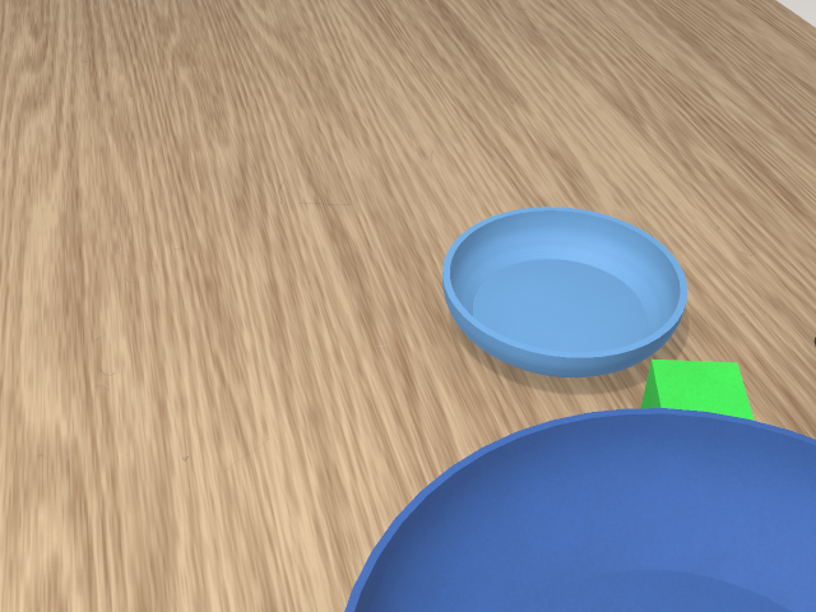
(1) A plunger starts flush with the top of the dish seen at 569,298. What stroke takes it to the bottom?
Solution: 0.013 m
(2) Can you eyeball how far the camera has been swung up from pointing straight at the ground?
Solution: 50°
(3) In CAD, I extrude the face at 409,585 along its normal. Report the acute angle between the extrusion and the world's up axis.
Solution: 57°
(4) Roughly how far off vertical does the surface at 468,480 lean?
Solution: 7°
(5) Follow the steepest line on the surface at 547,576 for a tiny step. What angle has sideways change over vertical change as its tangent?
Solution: 60°
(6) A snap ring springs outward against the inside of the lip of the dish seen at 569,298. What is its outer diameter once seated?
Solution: 0.062 m
